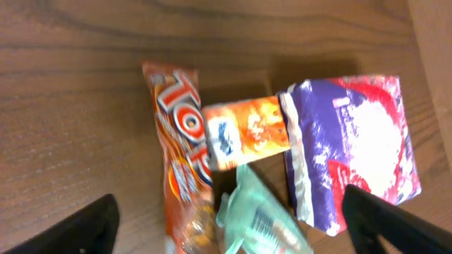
**Question:** Would you mind estimating how wide the orange wrapper at [245, 127] is? [metres] Roughly is fine.
**Answer:** About 0.05 metres.

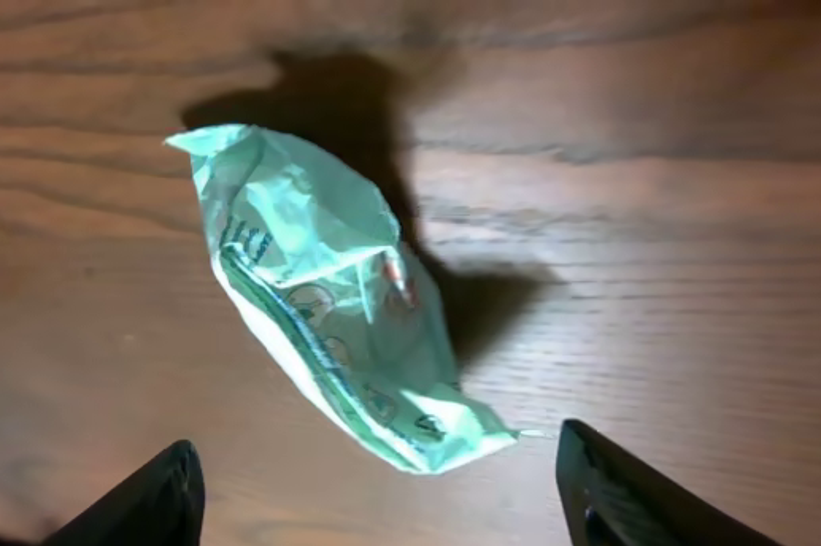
**Question:** Would you mind estimating how wide the green packet is? [metres] Roughly is fine.
**Answer:** About 0.05 metres.

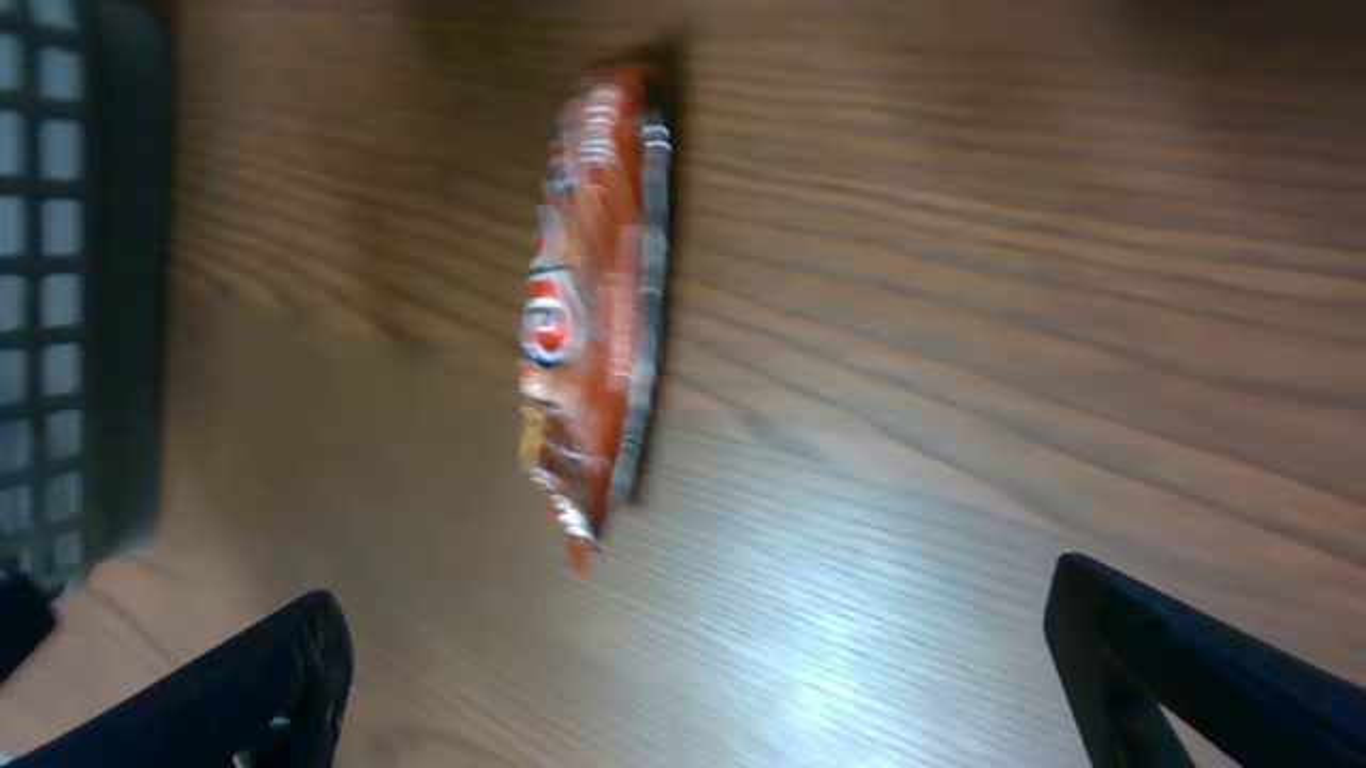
**Question:** Would you mind estimating how wide the snack bar wrapper is? [metres] Roughly is fine.
**Answer:** About 0.05 metres.

